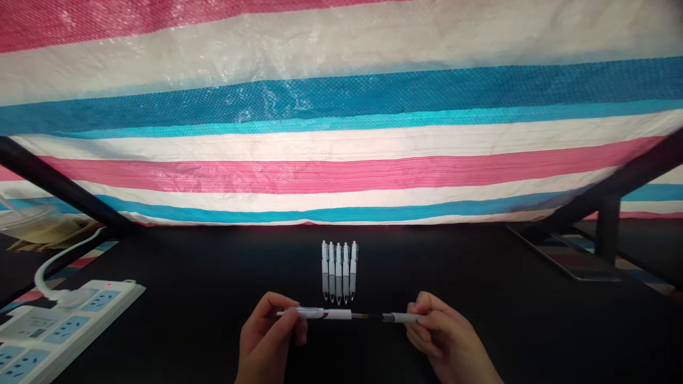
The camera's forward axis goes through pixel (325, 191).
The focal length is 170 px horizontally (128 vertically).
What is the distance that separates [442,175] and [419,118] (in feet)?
0.437

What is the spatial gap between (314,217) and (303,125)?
0.757 ft

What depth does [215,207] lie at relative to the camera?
32.6 cm

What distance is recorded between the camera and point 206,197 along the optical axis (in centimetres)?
30.9

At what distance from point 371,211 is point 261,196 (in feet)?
0.711

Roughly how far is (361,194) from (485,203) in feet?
0.902

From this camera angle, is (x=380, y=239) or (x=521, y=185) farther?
(x=380, y=239)

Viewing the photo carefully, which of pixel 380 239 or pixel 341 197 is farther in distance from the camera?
pixel 380 239

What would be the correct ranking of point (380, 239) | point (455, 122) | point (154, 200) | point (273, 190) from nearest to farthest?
1. point (455, 122)
2. point (273, 190)
3. point (154, 200)
4. point (380, 239)

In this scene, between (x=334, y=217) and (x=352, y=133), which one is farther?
(x=334, y=217)

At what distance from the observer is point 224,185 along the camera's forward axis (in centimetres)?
30.0

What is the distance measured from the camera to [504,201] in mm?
346

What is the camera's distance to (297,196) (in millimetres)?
291

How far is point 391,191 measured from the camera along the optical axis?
28.8 cm

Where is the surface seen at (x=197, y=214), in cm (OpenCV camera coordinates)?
(-28.0, 6.6, 36.5)

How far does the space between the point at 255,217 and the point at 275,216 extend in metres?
0.047

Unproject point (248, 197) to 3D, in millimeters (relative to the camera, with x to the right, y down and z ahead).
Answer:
(-138, 14, 301)

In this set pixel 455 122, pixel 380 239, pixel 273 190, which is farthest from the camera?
pixel 380 239

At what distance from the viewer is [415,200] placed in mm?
308

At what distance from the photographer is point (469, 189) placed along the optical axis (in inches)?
11.69

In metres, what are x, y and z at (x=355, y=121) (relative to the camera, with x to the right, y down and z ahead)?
(0.036, -0.113, 0.202)

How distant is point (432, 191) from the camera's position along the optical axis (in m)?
0.294

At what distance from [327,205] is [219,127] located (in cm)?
22.7
